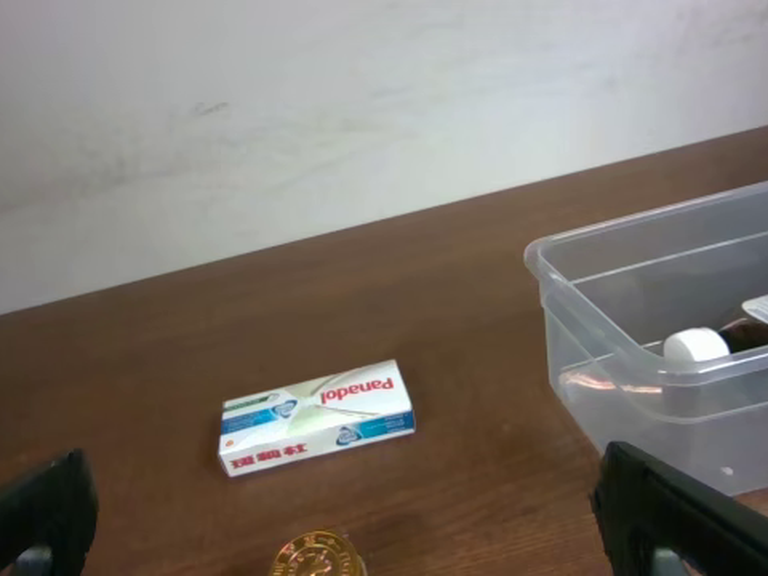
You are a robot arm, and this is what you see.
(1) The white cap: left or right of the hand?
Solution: Right.
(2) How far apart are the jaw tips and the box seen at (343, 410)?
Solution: About 23.5 cm.
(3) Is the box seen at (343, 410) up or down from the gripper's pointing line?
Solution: Down.
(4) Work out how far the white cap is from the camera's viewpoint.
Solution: About 28.5 cm.
